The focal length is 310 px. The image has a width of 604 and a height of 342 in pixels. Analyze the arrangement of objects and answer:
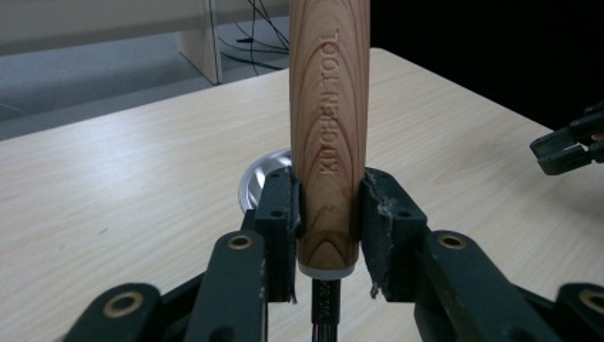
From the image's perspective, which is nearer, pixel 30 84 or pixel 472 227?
pixel 472 227

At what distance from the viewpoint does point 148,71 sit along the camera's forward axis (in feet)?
5.220

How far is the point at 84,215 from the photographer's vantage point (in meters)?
0.302

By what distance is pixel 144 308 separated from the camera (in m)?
0.055

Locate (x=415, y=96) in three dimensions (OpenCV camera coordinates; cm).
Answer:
(20.2, -13.4, 55.2)

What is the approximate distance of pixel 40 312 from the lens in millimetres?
235

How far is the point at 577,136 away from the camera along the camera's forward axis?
0.346m

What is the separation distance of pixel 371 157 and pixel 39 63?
1.863 m

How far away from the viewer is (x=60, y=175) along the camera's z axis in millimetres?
336

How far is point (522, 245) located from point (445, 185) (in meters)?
0.101

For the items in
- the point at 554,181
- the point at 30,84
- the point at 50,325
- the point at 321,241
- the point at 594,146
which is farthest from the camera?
the point at 30,84

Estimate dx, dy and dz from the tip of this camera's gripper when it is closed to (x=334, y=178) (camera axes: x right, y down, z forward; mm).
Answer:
(0, -5, -18)

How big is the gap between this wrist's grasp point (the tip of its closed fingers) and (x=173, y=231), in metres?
0.234

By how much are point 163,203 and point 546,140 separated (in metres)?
0.437

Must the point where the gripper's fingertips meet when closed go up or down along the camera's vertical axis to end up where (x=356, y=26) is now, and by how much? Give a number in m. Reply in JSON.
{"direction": "up", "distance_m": 0.050}

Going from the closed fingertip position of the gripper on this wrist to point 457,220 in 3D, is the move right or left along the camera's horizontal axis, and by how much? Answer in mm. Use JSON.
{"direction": "right", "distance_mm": 164}

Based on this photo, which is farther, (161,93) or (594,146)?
(161,93)

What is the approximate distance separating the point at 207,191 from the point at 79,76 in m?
1.574

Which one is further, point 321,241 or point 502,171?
point 502,171

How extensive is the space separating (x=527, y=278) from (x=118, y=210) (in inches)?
16.09

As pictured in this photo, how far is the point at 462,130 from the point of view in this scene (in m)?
0.482

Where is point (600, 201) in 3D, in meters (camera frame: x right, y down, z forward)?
(0.376, 0.038, 0.387)

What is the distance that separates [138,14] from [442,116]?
1.250 metres

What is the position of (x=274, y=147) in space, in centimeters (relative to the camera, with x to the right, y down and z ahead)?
(-3.6, -3.1, 40.6)

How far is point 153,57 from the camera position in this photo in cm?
171.0

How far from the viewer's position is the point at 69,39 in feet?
3.647

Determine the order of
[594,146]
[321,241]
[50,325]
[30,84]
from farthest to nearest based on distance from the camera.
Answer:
[30,84]
[594,146]
[50,325]
[321,241]
